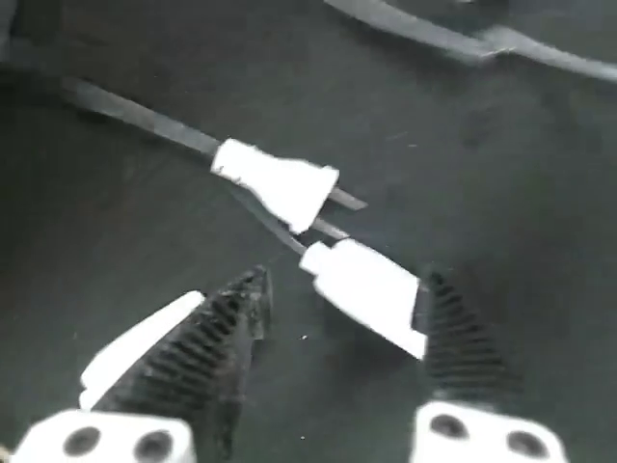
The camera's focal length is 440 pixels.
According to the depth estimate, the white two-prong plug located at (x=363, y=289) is 15.4 cm from the camera.
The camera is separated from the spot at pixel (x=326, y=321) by 17.4 cm.
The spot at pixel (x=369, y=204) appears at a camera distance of 16.3 cm.
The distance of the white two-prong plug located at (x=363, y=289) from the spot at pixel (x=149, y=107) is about 9.6 cm.
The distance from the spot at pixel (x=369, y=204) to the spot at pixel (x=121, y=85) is 9.5 cm.
